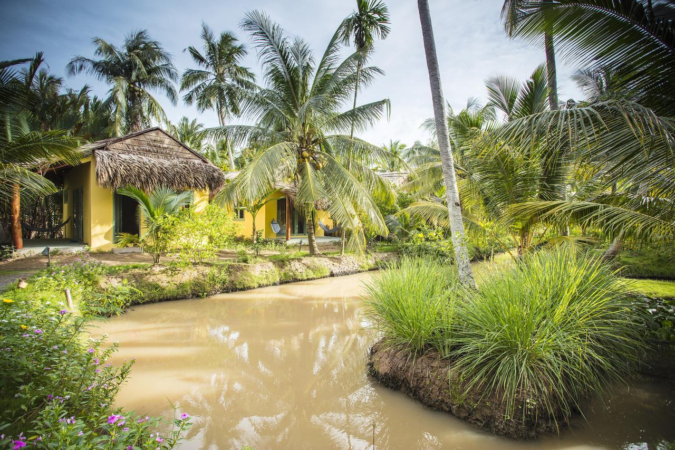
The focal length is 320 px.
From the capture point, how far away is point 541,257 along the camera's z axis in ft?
12.9

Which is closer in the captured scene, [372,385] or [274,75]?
[372,385]

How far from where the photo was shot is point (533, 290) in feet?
10.1

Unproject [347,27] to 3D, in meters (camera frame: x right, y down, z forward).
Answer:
(0.28, -5.71, 9.37)

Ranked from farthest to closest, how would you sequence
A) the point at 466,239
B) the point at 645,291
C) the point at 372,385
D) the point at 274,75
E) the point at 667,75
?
the point at 274,75 → the point at 645,291 → the point at 466,239 → the point at 372,385 → the point at 667,75

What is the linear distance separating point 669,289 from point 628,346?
217 inches

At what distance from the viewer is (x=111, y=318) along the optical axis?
5.97m

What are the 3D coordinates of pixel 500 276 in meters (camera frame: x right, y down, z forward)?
(1.85, 0.59, 3.67)

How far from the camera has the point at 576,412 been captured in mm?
3076

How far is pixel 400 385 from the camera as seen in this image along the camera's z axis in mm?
3576

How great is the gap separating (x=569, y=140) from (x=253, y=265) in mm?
7523

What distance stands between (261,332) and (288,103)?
258 inches

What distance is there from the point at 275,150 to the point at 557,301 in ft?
22.0

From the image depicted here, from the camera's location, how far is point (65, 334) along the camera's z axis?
2.94m

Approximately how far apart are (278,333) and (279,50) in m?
7.29

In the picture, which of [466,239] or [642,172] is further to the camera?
[466,239]

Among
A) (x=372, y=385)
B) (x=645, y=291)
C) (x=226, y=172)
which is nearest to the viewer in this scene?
(x=372, y=385)

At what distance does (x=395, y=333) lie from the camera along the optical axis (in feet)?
12.4

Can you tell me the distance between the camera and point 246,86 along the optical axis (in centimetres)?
945

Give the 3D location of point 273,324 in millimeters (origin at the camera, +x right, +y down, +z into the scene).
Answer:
(-1185, 1843, 5988)

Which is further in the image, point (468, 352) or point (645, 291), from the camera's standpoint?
point (645, 291)

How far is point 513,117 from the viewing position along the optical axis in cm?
582

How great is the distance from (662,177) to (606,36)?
1.40 meters
